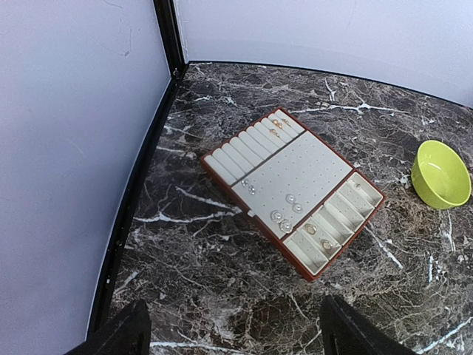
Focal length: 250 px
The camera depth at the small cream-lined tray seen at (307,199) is 30.3cm.
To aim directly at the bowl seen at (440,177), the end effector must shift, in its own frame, down.
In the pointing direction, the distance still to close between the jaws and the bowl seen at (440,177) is 23.1cm.
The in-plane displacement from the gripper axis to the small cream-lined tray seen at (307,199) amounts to 9.2cm to the right and 6.0cm down.
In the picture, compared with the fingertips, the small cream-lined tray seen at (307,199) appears higher.
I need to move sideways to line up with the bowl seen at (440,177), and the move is 34.3cm to the right.
